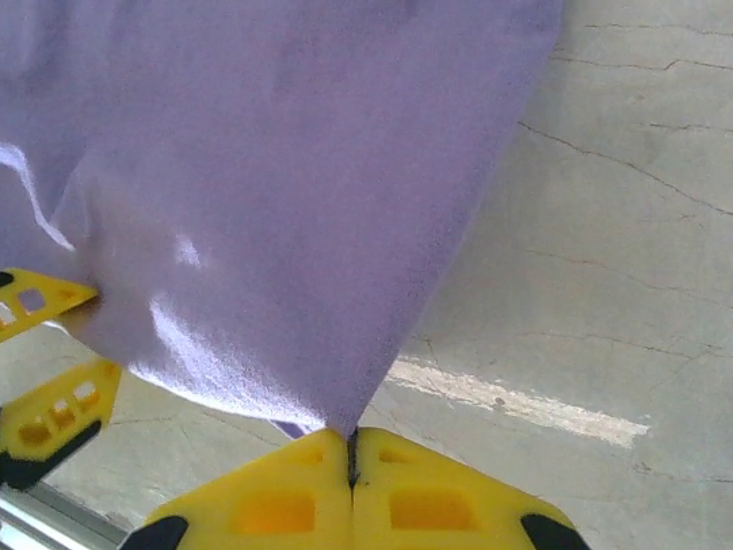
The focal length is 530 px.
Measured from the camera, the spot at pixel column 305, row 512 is 7.3 centimeters away.
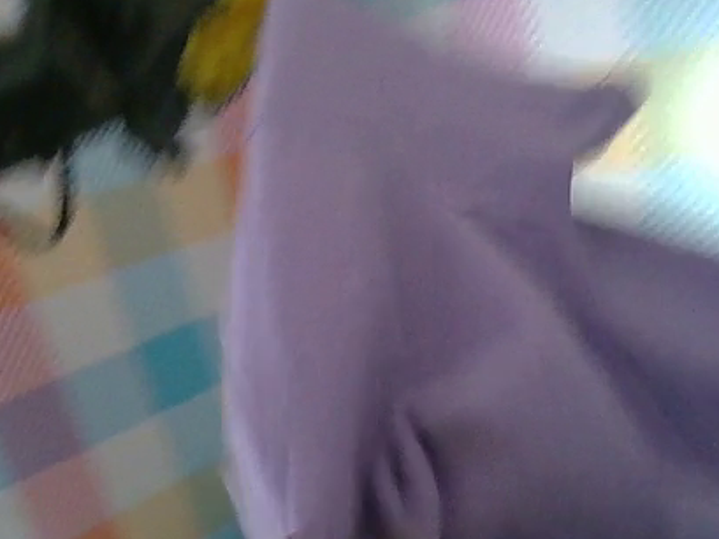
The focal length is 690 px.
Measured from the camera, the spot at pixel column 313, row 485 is 9.4 centimeters away.
